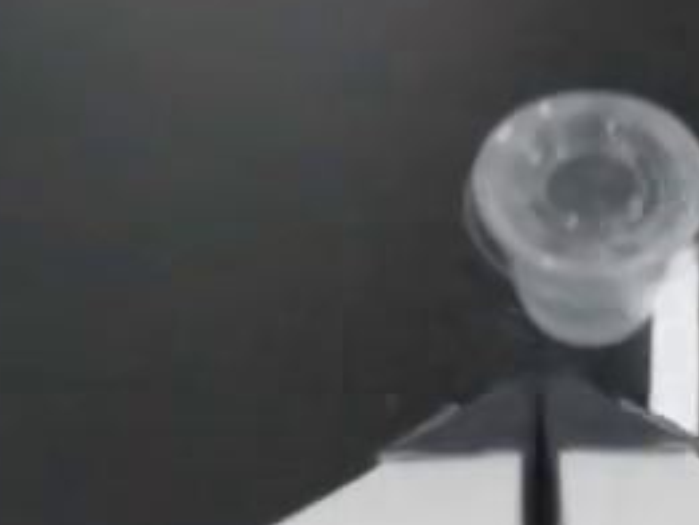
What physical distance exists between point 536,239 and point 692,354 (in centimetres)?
4.2

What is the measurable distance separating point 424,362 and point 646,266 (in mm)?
50

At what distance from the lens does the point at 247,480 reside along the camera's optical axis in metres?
0.31

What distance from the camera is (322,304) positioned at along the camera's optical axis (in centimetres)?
33.4

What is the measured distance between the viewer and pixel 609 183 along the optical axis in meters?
0.30

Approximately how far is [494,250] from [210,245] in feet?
0.18

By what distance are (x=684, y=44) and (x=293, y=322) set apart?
0.349 ft

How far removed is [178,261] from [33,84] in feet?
0.20

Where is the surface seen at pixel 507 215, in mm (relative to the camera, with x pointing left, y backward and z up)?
(-28, -303, 8)

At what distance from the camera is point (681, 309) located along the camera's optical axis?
1.062ft

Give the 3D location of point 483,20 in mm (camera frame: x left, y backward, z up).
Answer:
(-29, -376, 53)

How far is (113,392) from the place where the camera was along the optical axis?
32.7 cm

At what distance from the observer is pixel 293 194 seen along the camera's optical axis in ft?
1.15

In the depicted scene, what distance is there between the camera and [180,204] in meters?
0.35

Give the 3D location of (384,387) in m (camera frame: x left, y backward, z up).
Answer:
(-0.006, -0.320, -0.023)

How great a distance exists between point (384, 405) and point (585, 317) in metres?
0.04

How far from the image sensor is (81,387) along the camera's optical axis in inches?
12.94

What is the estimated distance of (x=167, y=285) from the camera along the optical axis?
0.34 meters
